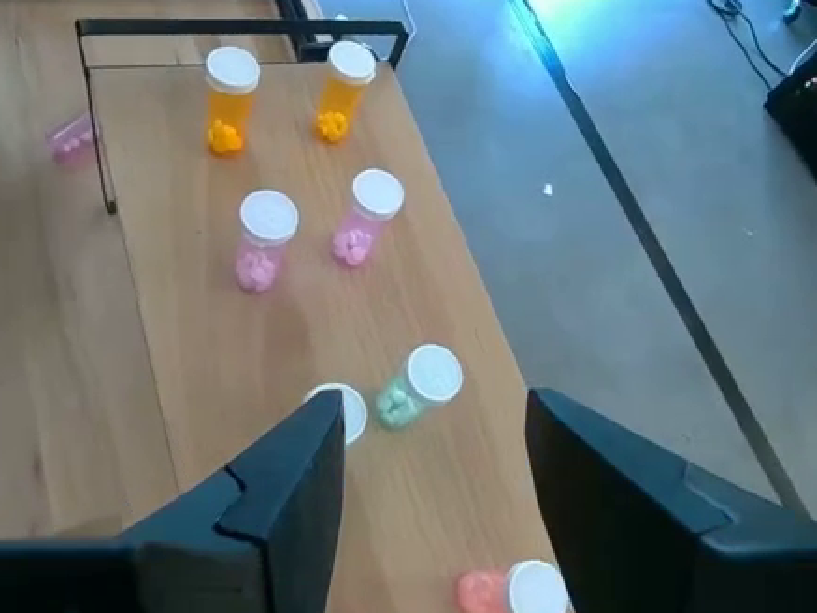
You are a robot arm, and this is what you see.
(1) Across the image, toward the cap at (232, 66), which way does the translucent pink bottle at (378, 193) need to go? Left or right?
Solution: left
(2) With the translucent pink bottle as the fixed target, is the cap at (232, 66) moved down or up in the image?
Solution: down
